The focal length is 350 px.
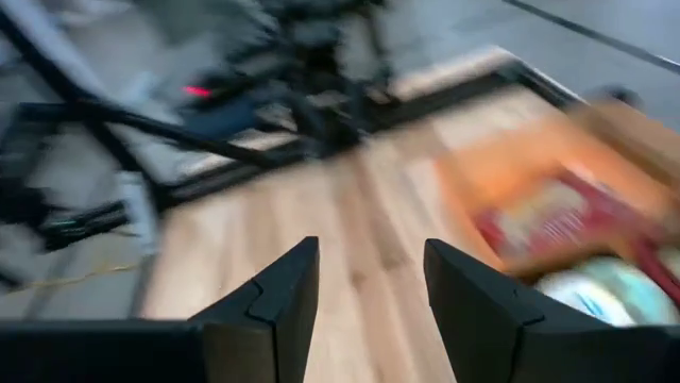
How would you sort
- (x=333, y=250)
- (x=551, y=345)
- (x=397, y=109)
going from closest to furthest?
1. (x=551, y=345)
2. (x=333, y=250)
3. (x=397, y=109)

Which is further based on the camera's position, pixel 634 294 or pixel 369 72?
pixel 369 72

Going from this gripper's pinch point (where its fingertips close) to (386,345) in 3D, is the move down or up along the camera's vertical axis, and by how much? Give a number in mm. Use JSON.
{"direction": "down", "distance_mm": 149}

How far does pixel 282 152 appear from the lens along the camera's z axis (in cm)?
67.9

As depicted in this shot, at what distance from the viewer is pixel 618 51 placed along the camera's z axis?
2.131 m

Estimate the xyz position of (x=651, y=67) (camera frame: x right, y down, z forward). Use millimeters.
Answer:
(1761, -713, 1939)

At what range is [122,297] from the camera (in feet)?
1.810

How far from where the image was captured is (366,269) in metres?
0.457

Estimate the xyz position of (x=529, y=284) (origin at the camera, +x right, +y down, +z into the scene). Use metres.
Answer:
(0.190, 0.092, 0.345)

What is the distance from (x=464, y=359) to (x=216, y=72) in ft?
3.236

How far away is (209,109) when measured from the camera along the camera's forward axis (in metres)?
0.960

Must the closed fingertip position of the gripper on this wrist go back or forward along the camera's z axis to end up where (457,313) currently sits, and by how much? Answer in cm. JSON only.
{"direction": "back", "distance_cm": 2.8}

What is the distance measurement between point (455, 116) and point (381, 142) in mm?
143

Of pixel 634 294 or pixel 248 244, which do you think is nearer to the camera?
pixel 634 294

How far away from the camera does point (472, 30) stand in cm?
291.6

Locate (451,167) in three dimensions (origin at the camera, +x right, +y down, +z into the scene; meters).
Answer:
(0.155, -0.036, 0.485)

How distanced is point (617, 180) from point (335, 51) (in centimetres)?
39.6

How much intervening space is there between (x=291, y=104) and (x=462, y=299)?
0.371m

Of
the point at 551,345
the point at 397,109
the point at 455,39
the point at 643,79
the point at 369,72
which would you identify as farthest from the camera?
the point at 455,39

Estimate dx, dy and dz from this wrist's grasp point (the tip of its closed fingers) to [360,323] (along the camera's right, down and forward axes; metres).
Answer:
(0.013, 0.135, 0.296)

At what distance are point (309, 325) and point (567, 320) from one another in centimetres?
6.0

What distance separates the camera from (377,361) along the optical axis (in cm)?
36.9

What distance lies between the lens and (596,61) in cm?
212.7

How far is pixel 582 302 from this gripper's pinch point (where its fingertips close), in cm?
27.1

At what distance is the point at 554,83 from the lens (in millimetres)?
598

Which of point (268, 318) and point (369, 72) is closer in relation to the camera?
point (268, 318)

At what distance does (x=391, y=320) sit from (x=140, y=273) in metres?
0.435
